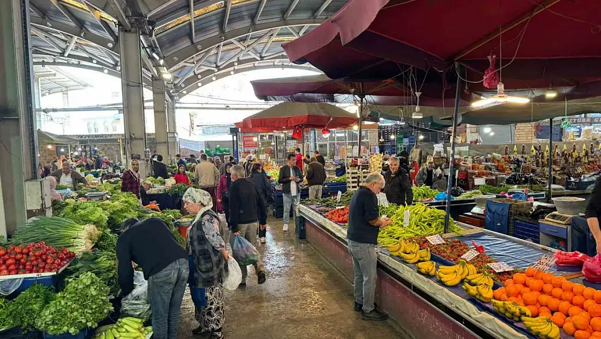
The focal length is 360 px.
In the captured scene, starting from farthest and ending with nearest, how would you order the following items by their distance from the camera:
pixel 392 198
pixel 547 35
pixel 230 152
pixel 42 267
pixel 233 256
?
pixel 230 152
pixel 392 198
pixel 233 256
pixel 547 35
pixel 42 267

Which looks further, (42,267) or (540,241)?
(540,241)

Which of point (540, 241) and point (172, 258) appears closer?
point (172, 258)

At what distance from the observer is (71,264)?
11.5 feet

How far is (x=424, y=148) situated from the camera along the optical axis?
14.1 metres

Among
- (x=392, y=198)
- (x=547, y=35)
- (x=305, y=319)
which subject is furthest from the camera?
(x=392, y=198)

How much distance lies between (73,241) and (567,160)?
12.1 m

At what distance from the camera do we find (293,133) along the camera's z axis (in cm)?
1170

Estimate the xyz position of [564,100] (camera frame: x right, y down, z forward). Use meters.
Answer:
(5.35, -1.39, 7.27)

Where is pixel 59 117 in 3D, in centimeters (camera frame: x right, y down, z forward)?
(-2643, -571, 3941)

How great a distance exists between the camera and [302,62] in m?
4.45

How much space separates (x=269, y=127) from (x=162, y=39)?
8.99m

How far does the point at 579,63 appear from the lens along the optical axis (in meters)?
4.54

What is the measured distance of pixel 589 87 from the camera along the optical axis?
610 centimetres

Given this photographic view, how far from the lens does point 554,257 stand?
3713 mm

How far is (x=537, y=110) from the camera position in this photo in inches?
298

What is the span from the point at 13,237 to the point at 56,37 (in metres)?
17.8

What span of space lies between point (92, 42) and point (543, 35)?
55.8 ft

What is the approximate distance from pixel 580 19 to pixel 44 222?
568 centimetres

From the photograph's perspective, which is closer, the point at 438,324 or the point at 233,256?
the point at 438,324

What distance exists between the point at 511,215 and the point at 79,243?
647 centimetres

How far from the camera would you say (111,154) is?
30.7 metres

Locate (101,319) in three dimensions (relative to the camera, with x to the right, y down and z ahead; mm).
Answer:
(-1754, 1322, 3164)
